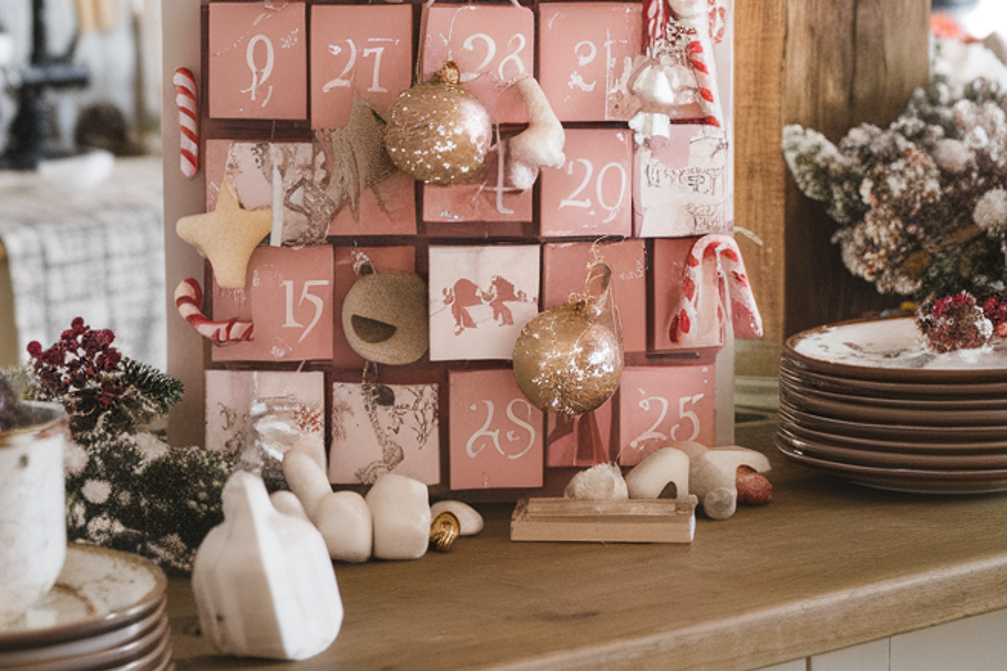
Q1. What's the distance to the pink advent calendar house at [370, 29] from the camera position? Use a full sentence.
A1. Along the camera's viewing axis, the pink advent calendar house at [370, 29] is 64.4 in out.

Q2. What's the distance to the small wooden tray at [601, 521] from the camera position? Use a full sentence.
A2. Along the camera's viewing axis, the small wooden tray at [601, 521] is 62.5 in out.

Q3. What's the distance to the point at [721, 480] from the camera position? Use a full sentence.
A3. Along the camera's viewing axis, the point at [721, 480] is 64.0 in out.

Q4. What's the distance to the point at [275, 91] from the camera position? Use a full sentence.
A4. Along the camera's viewing axis, the point at [275, 91] is 64.3 in out.

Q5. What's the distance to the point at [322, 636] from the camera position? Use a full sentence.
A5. Along the camera's viewing axis, the point at [322, 636] is 56.4 in out.

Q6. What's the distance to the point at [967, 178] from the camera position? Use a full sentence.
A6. Along the camera's viewing axis, the point at [967, 178] is 70.5 in out.

